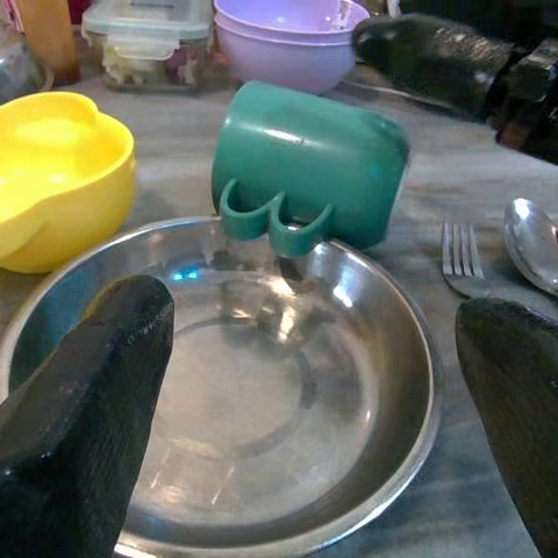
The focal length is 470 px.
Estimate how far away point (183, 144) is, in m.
0.373
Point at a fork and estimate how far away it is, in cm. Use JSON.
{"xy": [460, 266], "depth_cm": 27.8}
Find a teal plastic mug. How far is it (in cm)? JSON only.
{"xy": [308, 171], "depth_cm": 23.5}
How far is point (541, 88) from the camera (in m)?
0.161
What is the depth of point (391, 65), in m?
0.194
